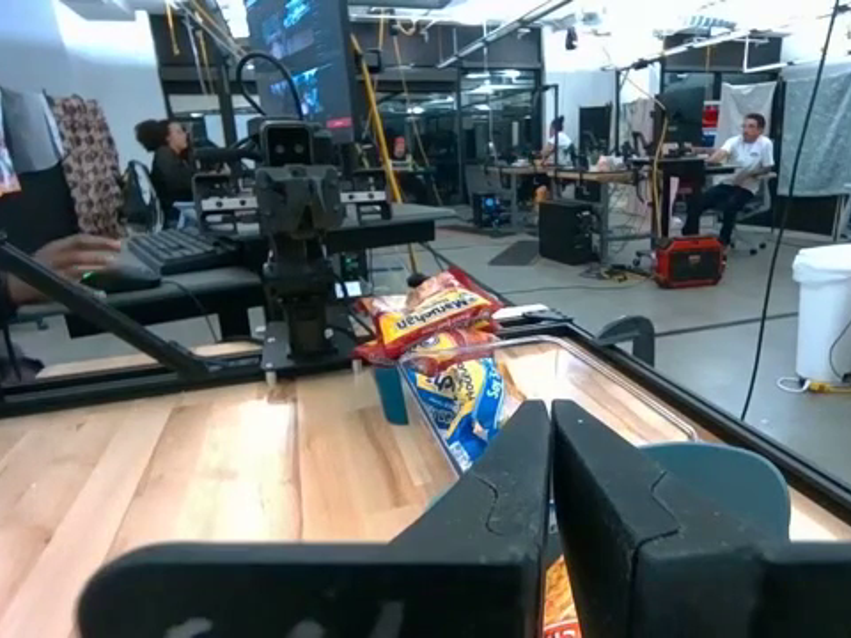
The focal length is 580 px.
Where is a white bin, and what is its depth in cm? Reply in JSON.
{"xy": [848, 273], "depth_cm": 241.7}
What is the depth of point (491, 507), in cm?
6.5
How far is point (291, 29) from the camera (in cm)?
117.3
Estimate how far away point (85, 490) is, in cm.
50.1
